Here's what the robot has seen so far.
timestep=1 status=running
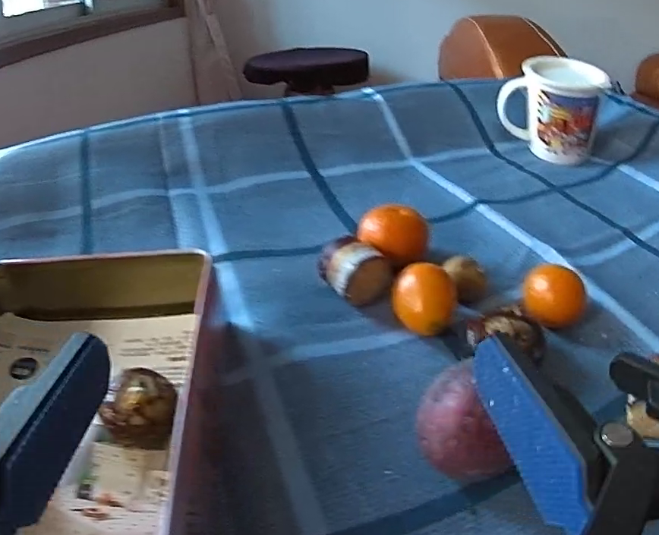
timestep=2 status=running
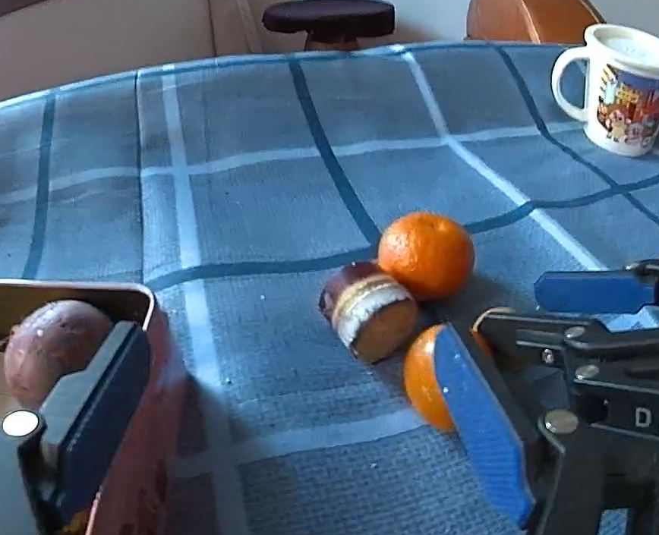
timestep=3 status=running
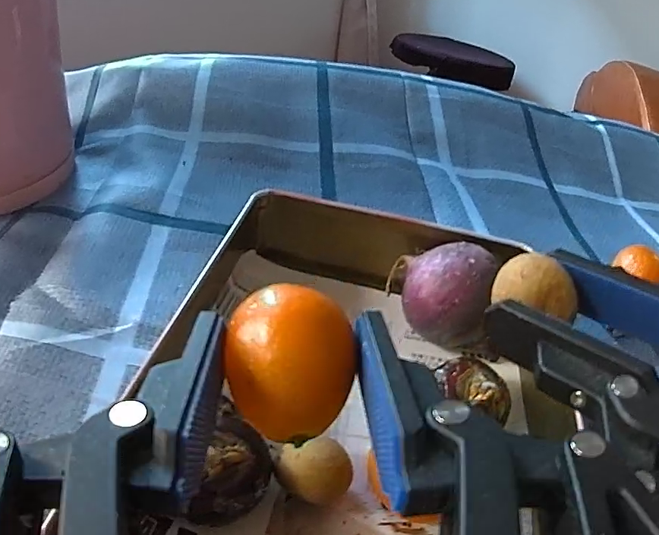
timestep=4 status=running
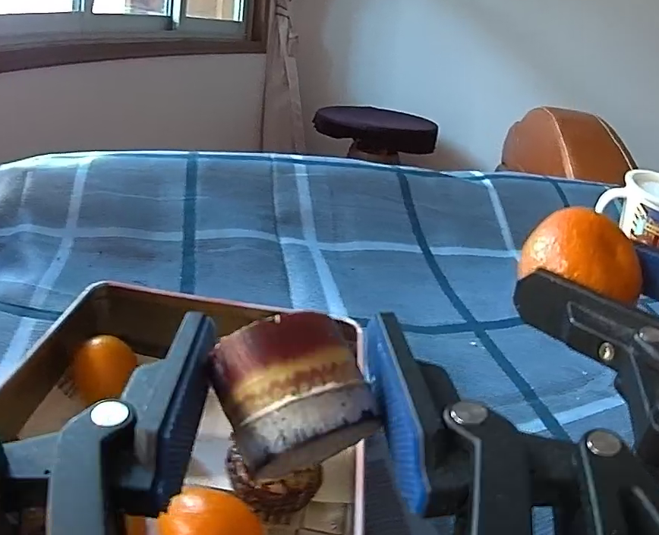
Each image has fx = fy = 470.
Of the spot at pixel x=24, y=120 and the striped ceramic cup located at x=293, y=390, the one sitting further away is the spot at pixel x=24, y=120.
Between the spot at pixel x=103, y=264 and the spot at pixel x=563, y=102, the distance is 98 inches.
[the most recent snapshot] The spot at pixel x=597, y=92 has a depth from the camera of 82 inches.
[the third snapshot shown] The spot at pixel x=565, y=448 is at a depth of 3 inches.
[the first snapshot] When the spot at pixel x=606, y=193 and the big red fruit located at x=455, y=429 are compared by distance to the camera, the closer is the big red fruit located at x=455, y=429.
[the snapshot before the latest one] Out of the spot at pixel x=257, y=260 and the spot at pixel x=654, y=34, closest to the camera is the spot at pixel x=257, y=260.
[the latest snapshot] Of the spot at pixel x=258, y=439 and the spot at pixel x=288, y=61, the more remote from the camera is the spot at pixel x=288, y=61.
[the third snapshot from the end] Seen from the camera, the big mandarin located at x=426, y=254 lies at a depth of 8 inches.
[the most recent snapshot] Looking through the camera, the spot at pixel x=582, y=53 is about 79 inches away.
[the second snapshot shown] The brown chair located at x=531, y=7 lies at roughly 42 inches from the camera.
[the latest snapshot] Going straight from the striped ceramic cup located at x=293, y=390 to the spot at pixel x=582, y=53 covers 103 inches.
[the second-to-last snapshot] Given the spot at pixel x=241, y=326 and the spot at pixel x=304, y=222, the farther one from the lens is the spot at pixel x=304, y=222.
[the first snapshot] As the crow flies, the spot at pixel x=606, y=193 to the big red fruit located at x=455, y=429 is 13 inches.
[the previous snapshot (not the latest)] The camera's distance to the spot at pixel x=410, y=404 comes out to 3 inches.
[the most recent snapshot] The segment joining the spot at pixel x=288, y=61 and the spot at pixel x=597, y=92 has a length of 67 inches.
